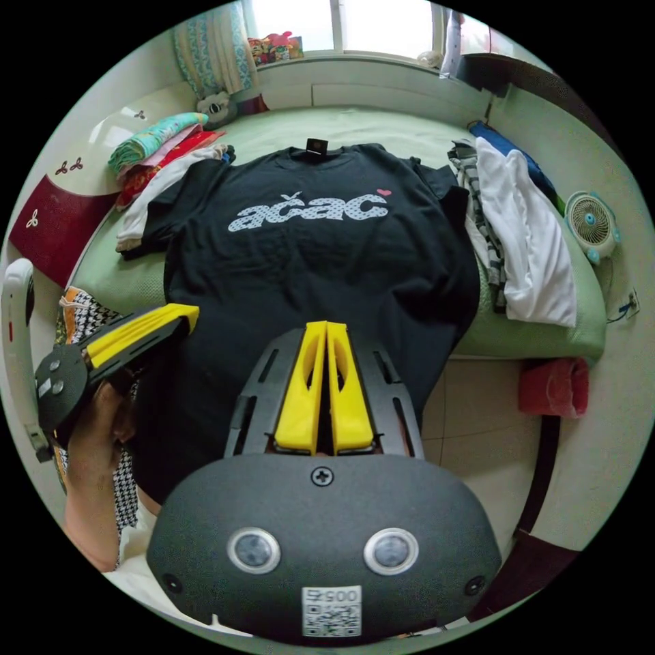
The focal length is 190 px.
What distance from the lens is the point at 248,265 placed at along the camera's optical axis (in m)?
0.33

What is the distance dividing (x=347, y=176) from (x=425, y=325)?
0.43 metres

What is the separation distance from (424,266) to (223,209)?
49.7cm

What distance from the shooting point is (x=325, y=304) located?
0.28 meters

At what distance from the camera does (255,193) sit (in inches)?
16.17

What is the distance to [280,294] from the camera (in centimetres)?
30.2

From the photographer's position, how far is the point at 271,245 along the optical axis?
336 mm

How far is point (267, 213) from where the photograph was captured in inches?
14.72

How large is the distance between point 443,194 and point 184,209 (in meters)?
0.67

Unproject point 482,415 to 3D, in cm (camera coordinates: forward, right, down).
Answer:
(73.4, 79.1, 43.5)

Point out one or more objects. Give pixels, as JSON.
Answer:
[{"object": "small round fan", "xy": [591, 225]}]

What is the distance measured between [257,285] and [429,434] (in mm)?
920

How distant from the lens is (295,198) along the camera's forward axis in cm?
38.5

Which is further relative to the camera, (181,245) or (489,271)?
(181,245)

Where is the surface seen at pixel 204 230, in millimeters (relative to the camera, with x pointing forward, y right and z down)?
(376, -308, -250)

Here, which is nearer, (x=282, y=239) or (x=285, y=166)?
(x=282, y=239)

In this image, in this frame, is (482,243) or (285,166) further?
(285,166)

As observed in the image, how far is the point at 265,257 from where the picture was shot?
1.085 feet
